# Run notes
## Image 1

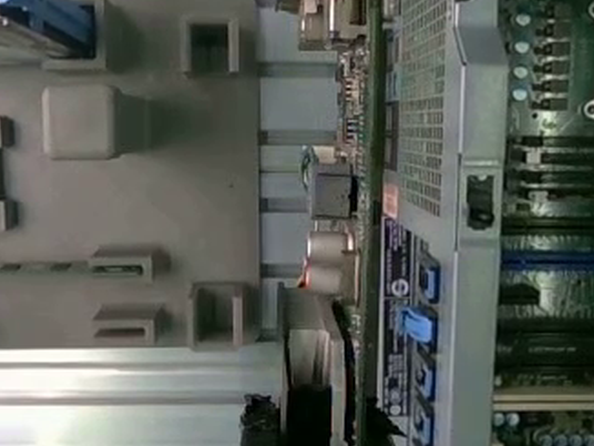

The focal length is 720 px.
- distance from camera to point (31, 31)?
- Approx. 286 millimeters.
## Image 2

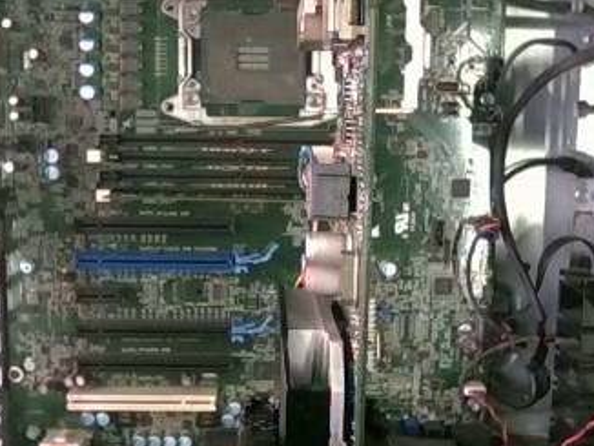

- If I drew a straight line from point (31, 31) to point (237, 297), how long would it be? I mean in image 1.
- Approx. 175 millimeters.
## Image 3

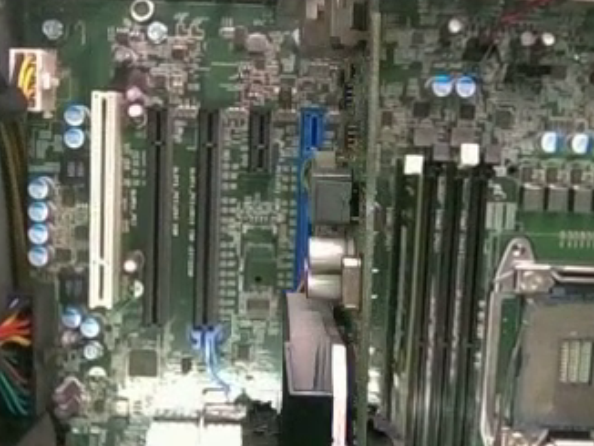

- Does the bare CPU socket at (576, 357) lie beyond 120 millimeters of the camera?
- Yes.
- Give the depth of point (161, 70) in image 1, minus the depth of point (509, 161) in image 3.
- 114 millimeters.
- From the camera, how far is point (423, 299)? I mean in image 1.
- Approx. 314 millimeters.
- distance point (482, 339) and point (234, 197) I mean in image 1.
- Approx. 195 millimeters.
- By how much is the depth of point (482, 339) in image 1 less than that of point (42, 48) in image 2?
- 127 millimeters.
